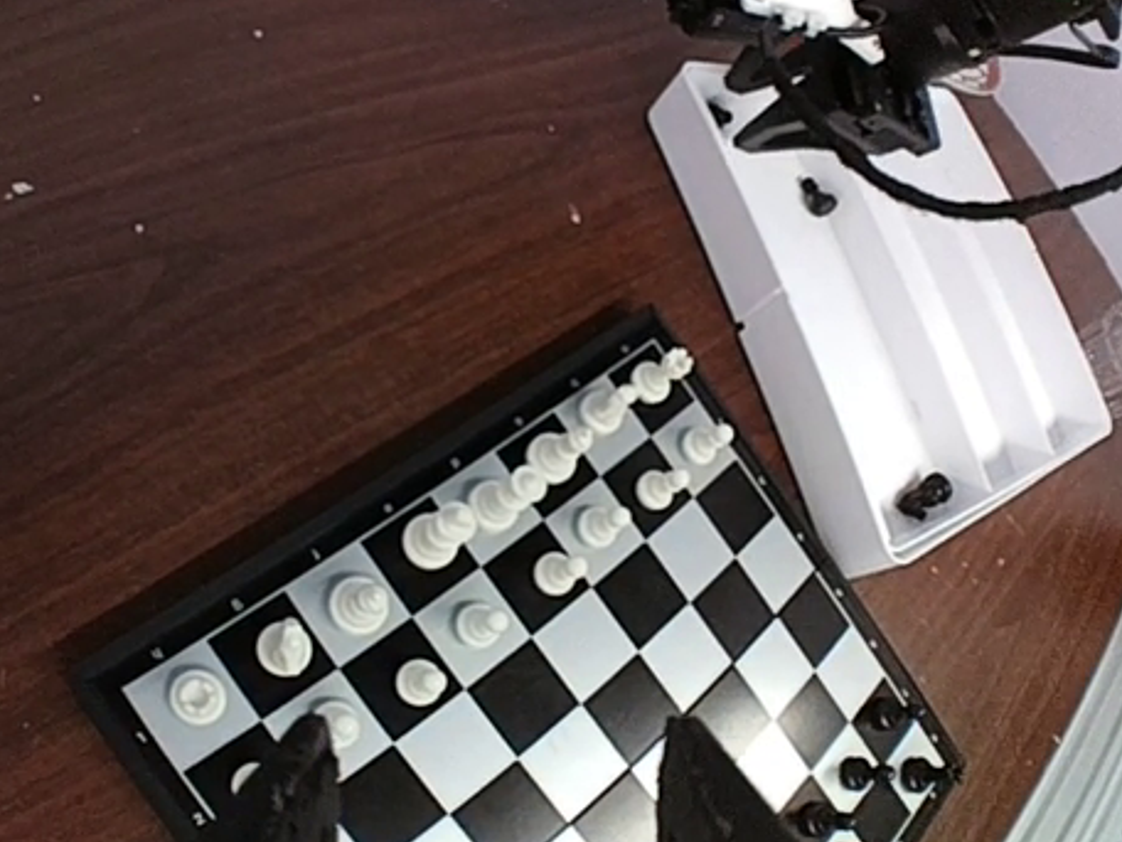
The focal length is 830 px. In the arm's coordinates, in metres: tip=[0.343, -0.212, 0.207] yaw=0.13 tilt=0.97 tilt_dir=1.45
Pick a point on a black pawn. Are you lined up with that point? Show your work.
Black pawn: at (859, 771)
Going straight down, the gripper lands at: (305, 741)
Gap right in the image ≈ 0.231 m
Gap up in the image ≈ -0.022 m
Image right, in the arm's axes = (cos(yaw), sin(yaw)) = (cos(0.13), sin(0.13)) = (0.992, 0.130)
Image up, in the arm's axes = (-sin(yaw), cos(yaw)) = (-0.130, 0.992)
Move = gap right · image right + gap up · image up = 0.231 · (0.992, 0.130) + (-0.022) · (-0.130, 0.992) = (0.232, 0.008) m
New position = tip + move = (0.343, -0.212) + (0.232, 0.008) = (0.575, -0.204) m
Distance to move = √(0.232² + 0.008²) = 0.232 m
Lined up (within 0.02 m)? 0.232 ≥ 0.02, so no
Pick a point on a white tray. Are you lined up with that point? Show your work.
White tray: at (909, 340)
Going straight down, the gripper lands at: (305, 741)
Gap right in the image ≈ 0.299 m
Gap up in the image ≈ 0.195 m
Image right, in the arm's axes = (cos(yaw), sin(yaw)) = (cos(0.13), sin(0.13)) = (0.992, 0.130)
Image up, in the arm's axes = (-sin(yaw), cos(yaw)) = (-0.130, 0.992)
Move = gap right · image right + gap up · image up = 0.299 · (0.992, 0.130) + 0.195 · (-0.130, 0.992) = (0.271, 0.232) m
New position = tip + move = (0.343, -0.212) + (0.271, 0.232) = (0.614, 0.020) m
Distance to move = √(0.271² + 0.232²) = 0.357 m
Lined up (within 0.02 m)? 0.357 ≥ 0.02, so no
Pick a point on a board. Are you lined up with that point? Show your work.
Board: at (719, 616)
Going straight down, the gripper lands at: (305, 741)
Gap right in the image ≈ 0.160 m
Gap up in the image ≈ 0.050 m
Image right, in the arm's axes = (cos(yaw), sin(yaw)) = (cos(0.13), sin(0.13)) = (0.992, 0.130)
Image up, in the arm's axes = (-sin(yaw), cos(yaw)) = (-0.130, 0.992)
Move = gap right · image right + gap up · image up = 0.160 · (0.992, 0.130) + 0.050 · (-0.130, 0.992) = (0.152, 0.070) m
New position = tip + move = (0.343, -0.212) + (0.152, 0.070) = (0.495, -0.142) m
Distance to move = √(0.152² + 0.070²) = 0.167 m
Lined up (within 0.02 m)? 0.167 ≥ 0.02, so no
